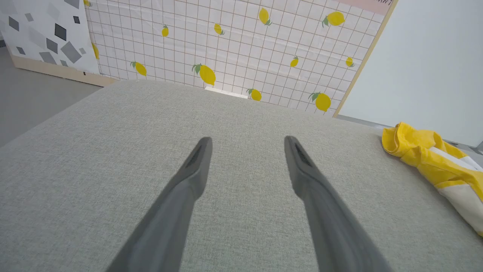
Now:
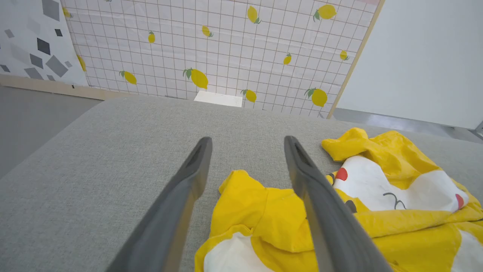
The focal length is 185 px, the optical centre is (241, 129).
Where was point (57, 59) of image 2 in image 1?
[72, 45]
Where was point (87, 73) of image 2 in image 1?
[100, 61]
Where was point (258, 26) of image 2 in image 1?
[268, 28]
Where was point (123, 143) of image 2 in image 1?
[135, 116]
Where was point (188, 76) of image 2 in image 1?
[197, 71]
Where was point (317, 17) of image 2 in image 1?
[326, 23]
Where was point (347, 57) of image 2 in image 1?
[352, 64]
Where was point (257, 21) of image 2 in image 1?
[268, 23]
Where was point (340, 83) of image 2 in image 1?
[345, 89]
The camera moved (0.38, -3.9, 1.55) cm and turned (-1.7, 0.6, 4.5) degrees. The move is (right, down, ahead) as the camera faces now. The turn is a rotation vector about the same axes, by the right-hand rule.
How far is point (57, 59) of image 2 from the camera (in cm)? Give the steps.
In image 1: (72, 45)
Lens distortion: too large to triangulate
Estimated depth ≈ 85.0 cm
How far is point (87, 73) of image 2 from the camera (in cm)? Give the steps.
In image 1: (100, 61)
Lens distortion: small
Corrected for the turn = (100, 61) rotated by (1.7, -0.6, -4.5) degrees = (90, 66)
Parallax in y = 66 − 73 = -7 px, too small to triangulate
Estimated depth ≈ 89.1 cm
